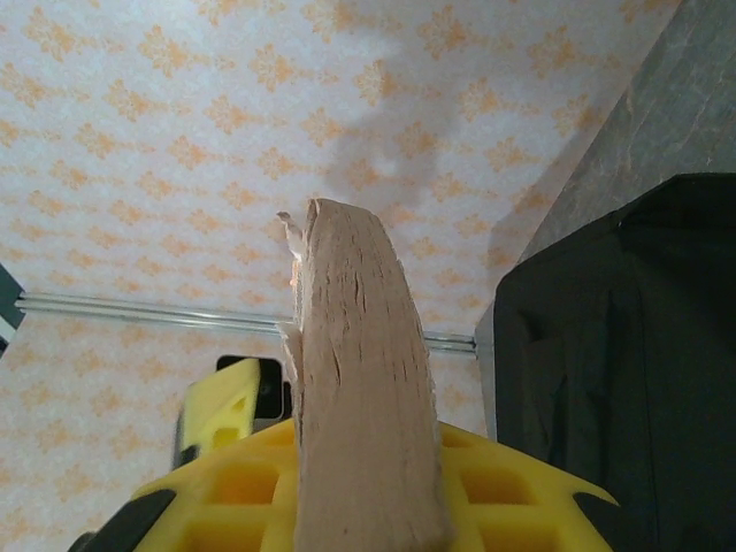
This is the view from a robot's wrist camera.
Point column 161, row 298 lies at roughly 918 mm from the camera.
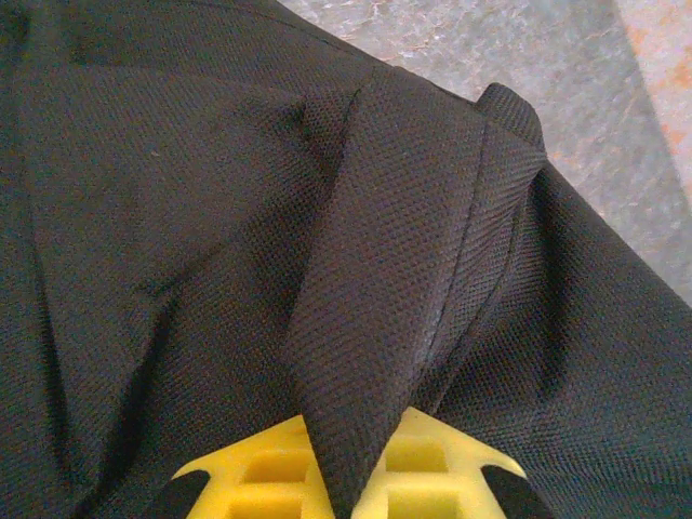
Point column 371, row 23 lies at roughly 364 mm from the camera.
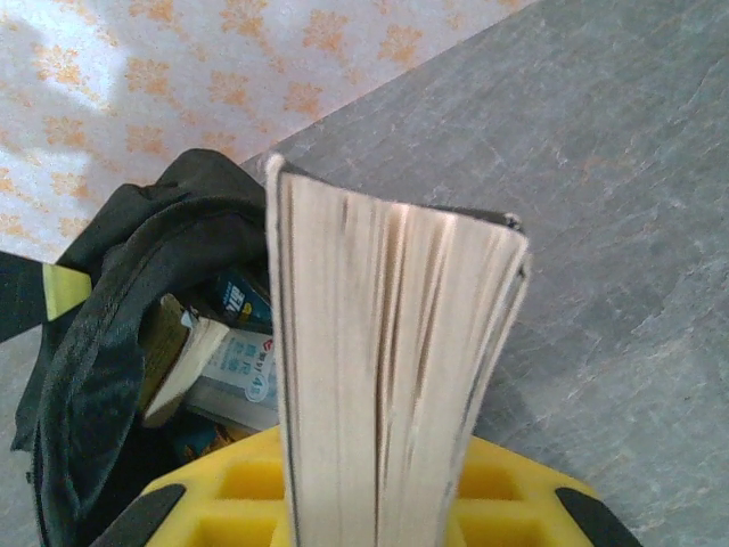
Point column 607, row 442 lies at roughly 302 mm from the camera.
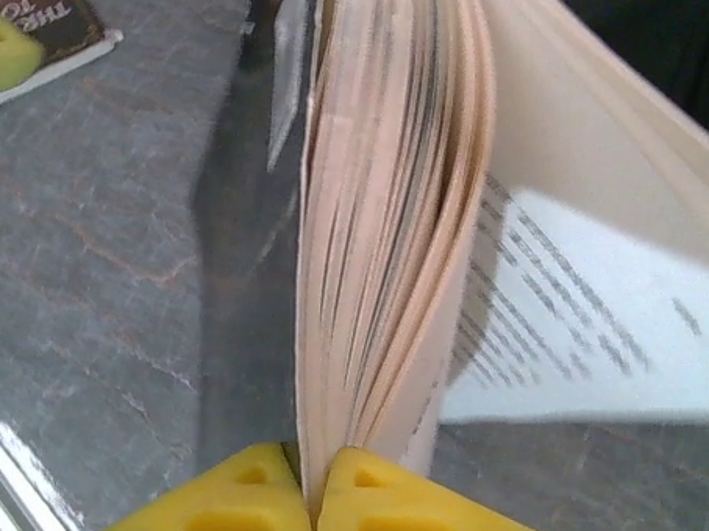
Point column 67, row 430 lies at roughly 332 mm from the camera.
